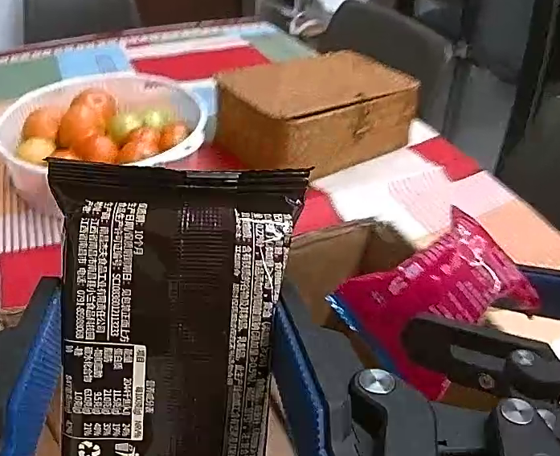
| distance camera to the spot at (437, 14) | 1.736 m |
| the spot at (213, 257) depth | 0.114 m |
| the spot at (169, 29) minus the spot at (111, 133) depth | 0.525 m |
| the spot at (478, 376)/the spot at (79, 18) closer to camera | the spot at (478, 376) |
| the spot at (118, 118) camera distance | 0.566 m |
